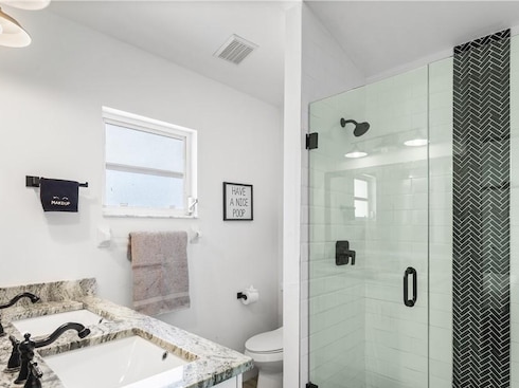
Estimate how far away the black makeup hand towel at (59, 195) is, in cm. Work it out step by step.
Opposite edges: (39, 195), (78, 195)
Actual size ≈ 20.4 cm
Size in pixels = 78 - 39 = 39 px
Focal length ≈ 320 px
Distance from the camera = focal length · actual size / size in pixels = 320 · 20.4 / 39 = 167.4 cm
